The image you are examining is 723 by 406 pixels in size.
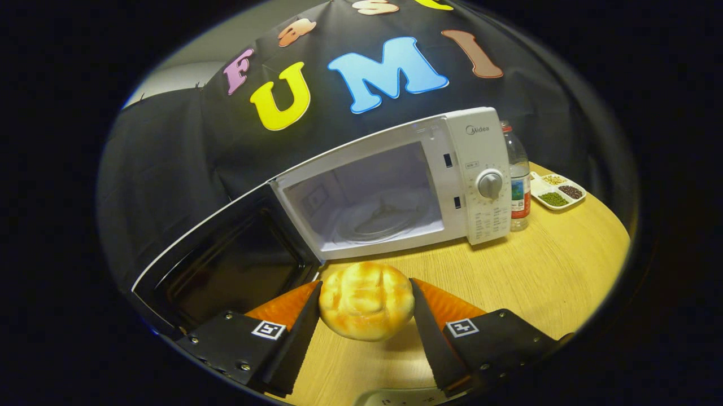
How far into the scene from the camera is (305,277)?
0.32 m

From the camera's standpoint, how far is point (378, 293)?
107 mm

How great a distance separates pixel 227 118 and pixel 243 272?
3.104 ft

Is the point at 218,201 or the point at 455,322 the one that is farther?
the point at 218,201

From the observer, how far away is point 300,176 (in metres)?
0.26

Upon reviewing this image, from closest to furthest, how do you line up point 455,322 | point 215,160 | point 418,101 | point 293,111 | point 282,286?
point 455,322 < point 282,286 < point 418,101 < point 293,111 < point 215,160

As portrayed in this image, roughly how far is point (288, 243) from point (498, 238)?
0.38 meters

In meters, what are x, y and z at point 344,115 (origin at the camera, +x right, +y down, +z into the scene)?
(-0.076, -0.375, 0.561)

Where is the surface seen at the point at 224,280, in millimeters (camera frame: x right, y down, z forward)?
(-188, 107, 173)

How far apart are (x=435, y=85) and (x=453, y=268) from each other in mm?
586

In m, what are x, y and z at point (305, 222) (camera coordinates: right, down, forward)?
(-0.118, 0.027, 0.340)

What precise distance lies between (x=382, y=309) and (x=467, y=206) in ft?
0.67

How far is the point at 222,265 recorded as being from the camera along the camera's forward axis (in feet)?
0.59

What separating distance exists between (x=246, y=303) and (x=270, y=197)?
8.15 inches

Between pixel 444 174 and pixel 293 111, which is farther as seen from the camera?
pixel 293 111

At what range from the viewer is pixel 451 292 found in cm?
21.5

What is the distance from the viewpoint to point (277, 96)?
555mm

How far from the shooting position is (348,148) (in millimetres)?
233

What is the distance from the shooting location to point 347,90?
50.7 centimetres

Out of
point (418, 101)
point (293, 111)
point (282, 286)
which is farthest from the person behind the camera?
point (293, 111)

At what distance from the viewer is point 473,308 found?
8.1 cm

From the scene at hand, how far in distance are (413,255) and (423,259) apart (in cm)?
2.4

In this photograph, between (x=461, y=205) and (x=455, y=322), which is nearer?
(x=455, y=322)
